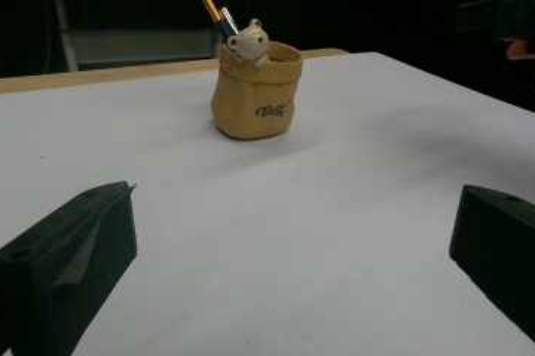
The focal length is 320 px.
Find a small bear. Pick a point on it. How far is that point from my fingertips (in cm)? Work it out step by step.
Where the fingertips would meet: at (288, 199), depth ~ 11.4 cm
Small bear: at (247, 43), depth ~ 25.6 cm
Ahead = object depth - fingertip depth = 25.6 - 11.4 = 14.2 cm
Right of the fingertips ~ -2.0 cm
Down from the fingertips ~ -11.5 cm
Distance = sqrt(ahead**2 + right**2 + down**2) = sqrt(14.2**2 + (-2.0)**2 + (-11.5)**2) = 18.4 cm
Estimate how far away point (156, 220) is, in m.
0.217
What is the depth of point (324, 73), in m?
0.525
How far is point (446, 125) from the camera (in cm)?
41.9
